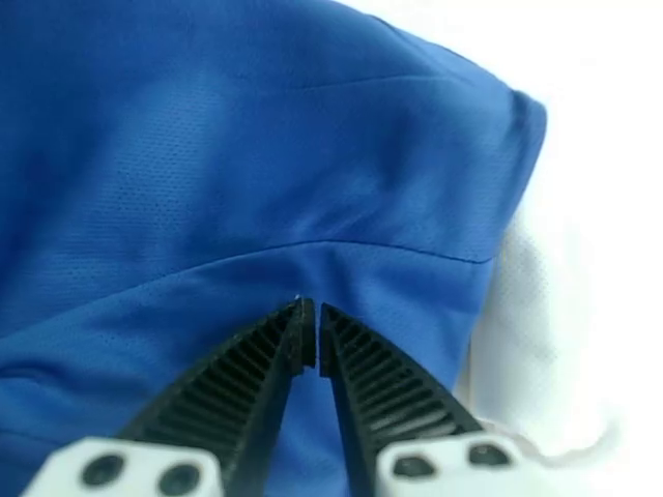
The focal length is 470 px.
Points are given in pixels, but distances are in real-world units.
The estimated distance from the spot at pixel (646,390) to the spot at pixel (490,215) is seven centimetres.
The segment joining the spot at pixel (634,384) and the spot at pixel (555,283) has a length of four centimetres.
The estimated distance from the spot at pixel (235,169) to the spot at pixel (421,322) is seven centimetres.
